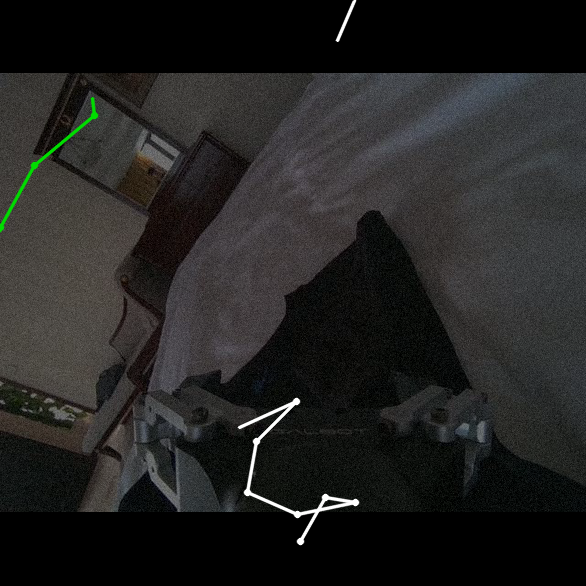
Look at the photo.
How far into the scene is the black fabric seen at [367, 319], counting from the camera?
Looks like 32.2cm.
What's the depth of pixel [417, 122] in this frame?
It's about 40.7cm away.
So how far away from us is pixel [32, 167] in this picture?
Somewhere near 293.5cm.
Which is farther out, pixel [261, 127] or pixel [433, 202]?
Pixel [261, 127] is deeper.
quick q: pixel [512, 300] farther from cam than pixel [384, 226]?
No
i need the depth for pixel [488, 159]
Pixel [488, 159] sits about 29.2cm away.
